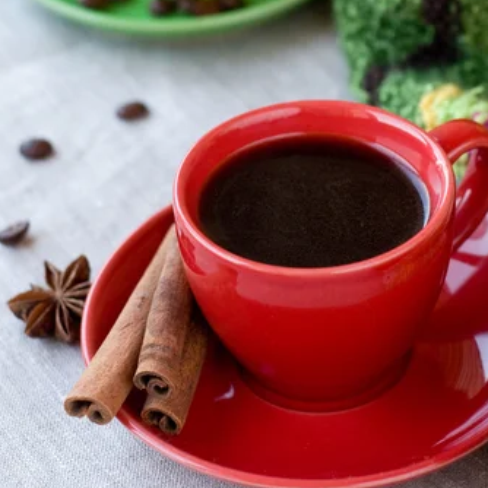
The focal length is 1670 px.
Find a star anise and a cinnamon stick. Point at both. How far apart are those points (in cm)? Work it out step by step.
Star anise: pixel (54, 303), depth: about 51.6 cm
Cinnamon stick: pixel (117, 354), depth: about 46.7 cm
Offset across the image: about 2.5 cm
Depth offset = 51.6 - 46.7 = 4.9 cm
Straight-line distance = sqrt(offset across the image^2 + depth offset^2) = sqrt(2.5^2 + 4.9^2) = 5.5 cm
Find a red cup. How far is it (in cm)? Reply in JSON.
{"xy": [349, 300], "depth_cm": 44.6}
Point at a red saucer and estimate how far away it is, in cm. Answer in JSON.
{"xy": [376, 427], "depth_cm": 46.7}
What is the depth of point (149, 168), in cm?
58.3
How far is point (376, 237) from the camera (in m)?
0.46
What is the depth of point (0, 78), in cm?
63.3
